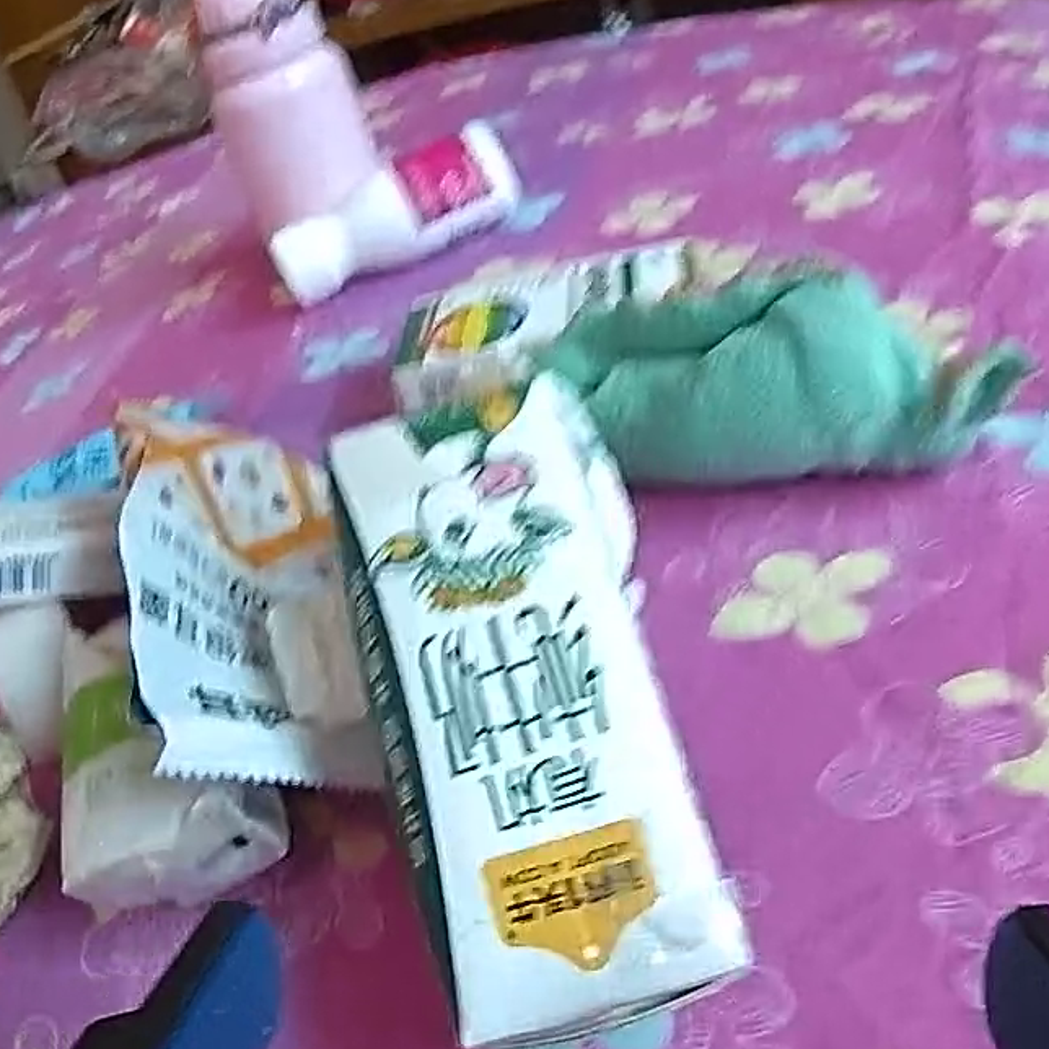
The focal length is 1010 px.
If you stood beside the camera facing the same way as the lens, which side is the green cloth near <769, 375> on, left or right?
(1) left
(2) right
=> 2
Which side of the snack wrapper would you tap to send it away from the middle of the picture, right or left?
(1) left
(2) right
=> 2
